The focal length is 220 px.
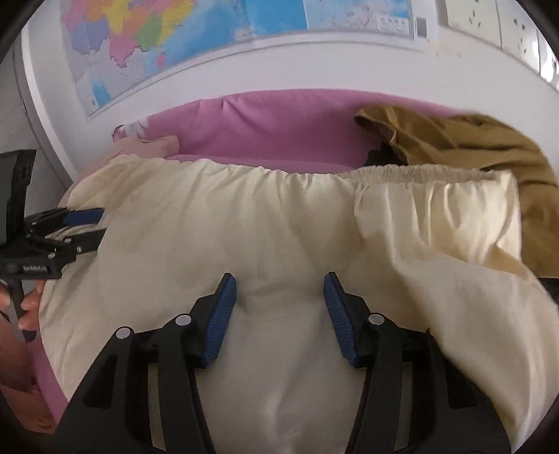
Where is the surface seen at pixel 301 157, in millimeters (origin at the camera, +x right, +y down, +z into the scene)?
(29, -95, 291)

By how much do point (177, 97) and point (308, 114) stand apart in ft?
0.865

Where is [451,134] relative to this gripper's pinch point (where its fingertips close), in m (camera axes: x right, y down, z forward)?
(0.170, -0.128, 0.022)

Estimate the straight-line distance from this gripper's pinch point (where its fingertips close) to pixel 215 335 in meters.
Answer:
0.064

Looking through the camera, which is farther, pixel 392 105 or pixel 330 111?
pixel 330 111

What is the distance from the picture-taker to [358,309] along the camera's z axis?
0.254 feet

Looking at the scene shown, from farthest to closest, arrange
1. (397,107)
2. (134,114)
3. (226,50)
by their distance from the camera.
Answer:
1. (134,114)
2. (226,50)
3. (397,107)

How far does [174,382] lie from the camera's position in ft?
0.141

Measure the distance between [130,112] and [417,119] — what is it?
59.1 centimetres

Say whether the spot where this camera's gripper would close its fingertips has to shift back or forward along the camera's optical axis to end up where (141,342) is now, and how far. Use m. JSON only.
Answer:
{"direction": "back", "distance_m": 0.070}

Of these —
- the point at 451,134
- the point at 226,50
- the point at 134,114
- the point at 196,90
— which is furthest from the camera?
the point at 134,114

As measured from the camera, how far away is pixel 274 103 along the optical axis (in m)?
0.264

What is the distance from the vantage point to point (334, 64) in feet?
0.681

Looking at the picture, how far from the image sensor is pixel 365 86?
0.698 feet

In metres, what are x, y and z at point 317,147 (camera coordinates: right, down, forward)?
(0.049, -0.104, 0.274)

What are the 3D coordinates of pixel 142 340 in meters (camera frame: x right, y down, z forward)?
(-0.053, 0.044, 0.060)

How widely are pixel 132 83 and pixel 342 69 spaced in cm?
44.4

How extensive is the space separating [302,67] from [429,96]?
0.167m

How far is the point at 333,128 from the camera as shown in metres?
0.250

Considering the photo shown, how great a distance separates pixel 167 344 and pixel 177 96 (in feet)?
1.387

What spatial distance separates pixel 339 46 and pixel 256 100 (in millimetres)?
141

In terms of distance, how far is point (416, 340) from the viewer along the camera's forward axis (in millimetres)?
61

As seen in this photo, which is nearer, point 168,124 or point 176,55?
point 176,55

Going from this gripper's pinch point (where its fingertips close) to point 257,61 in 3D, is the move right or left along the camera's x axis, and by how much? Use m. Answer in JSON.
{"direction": "left", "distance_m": 0.035}

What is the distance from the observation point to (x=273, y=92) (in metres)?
0.261

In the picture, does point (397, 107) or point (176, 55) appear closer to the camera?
point (397, 107)

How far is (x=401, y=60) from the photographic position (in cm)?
16.7
